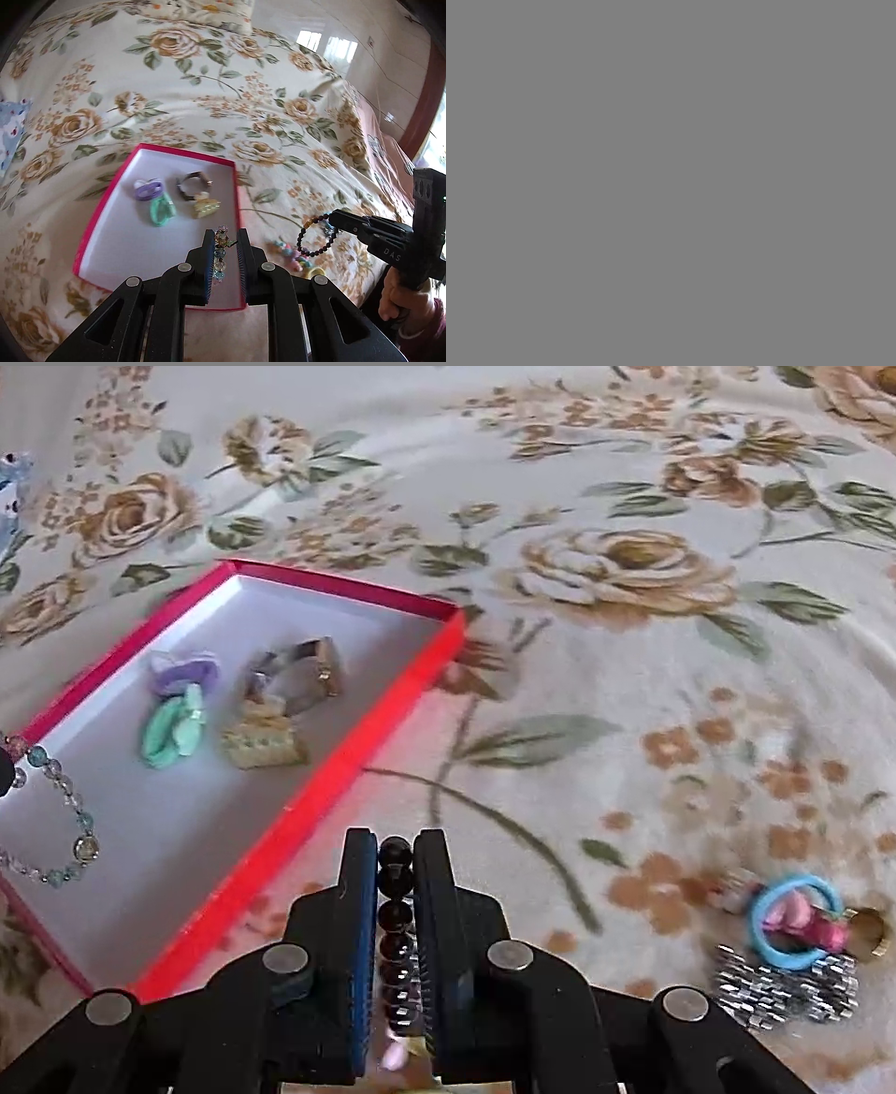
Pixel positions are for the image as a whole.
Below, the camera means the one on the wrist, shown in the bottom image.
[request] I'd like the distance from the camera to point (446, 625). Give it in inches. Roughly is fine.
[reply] About 13 in.
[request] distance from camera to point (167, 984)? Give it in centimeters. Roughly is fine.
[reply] 20 cm or so.
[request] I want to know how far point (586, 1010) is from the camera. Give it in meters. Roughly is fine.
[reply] About 0.07 m from the camera.
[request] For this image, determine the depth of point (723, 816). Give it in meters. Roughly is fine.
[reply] Depth: 0.23 m.
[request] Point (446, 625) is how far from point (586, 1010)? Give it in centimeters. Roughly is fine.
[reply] Just about 27 cm.
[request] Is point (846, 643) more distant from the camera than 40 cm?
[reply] No.
